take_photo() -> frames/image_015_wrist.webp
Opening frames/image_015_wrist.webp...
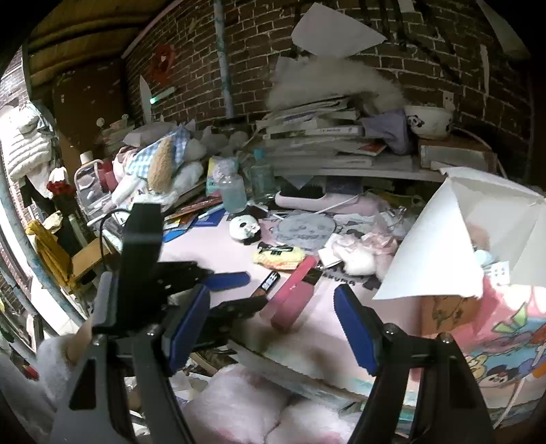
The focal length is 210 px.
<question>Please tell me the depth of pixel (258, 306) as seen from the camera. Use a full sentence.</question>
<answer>In camera coordinates, pixel (258, 306) has a depth of 204 millimeters.</answer>
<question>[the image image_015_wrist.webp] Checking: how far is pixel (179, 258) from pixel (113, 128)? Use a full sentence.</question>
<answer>Taking depth into account, pixel (179, 258) and pixel (113, 128) are 1296 millimeters apart.</answer>
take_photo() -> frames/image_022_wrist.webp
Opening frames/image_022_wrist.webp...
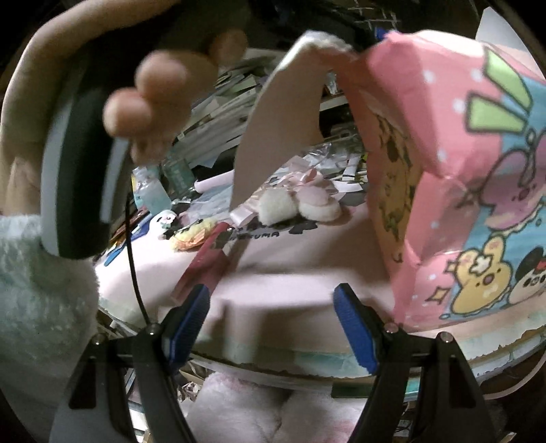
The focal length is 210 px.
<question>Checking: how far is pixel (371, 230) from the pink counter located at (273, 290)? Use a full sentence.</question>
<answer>distance from pixel (371, 230) to the pink counter located at (273, 290) is roughly 95 millimeters</answer>
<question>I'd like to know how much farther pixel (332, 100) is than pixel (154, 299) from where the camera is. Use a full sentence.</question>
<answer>Depth-wise, pixel (332, 100) exceeds pixel (154, 299) by 75 millimeters.</answer>
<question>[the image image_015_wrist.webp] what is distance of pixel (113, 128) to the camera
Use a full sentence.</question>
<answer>Seen from the camera, pixel (113, 128) lies at a depth of 939 millimeters.</answer>
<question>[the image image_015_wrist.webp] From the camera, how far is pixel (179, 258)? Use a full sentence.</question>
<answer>Pixel (179, 258) appears at a camera distance of 314 millimeters.</answer>
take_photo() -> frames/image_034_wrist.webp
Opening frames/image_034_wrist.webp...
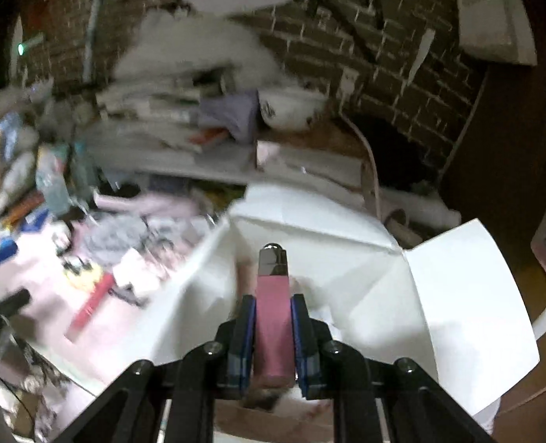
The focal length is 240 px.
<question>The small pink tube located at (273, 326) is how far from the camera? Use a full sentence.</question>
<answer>The depth of the small pink tube located at (273, 326) is 103 millimeters.</answer>
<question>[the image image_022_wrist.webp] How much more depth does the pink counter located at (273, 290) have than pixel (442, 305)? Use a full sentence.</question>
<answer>The front-to-back separation from pixel (442, 305) back to the pink counter located at (273, 290) is 89 millimeters.</answer>
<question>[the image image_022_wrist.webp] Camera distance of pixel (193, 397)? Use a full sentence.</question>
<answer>Looking through the camera, pixel (193, 397) is about 617 millimeters away.</answer>
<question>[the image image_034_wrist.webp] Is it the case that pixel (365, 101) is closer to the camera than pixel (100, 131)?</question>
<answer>no</answer>
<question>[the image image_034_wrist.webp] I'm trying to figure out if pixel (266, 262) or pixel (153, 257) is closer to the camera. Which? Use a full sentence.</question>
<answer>Depth-wise, of pixel (266, 262) and pixel (153, 257), the nearer is pixel (266, 262).</answer>
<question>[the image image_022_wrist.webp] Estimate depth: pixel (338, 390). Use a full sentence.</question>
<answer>From the lens, pixel (338, 390) is about 95 millimeters away.</answer>
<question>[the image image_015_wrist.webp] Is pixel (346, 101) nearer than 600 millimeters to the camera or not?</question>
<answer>yes</answer>
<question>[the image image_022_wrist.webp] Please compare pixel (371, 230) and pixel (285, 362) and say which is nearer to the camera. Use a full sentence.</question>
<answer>Of the two, pixel (371, 230) and pixel (285, 362), the one nearest the camera is pixel (285, 362).</answer>
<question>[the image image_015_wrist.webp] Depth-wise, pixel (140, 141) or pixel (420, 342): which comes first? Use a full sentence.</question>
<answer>Of pixel (140, 141) and pixel (420, 342), the shallower in depth is pixel (420, 342).</answer>
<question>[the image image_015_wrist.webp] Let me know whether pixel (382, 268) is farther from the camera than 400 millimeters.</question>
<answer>no</answer>
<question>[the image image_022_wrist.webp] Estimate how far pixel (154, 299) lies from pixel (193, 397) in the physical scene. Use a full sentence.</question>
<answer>Pixel (193, 397) and pixel (154, 299) sit about 788 millimeters from each other.</answer>
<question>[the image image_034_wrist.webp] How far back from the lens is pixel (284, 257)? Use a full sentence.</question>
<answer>The distance from the camera to pixel (284, 257) comes out to 140 millimeters.</answer>
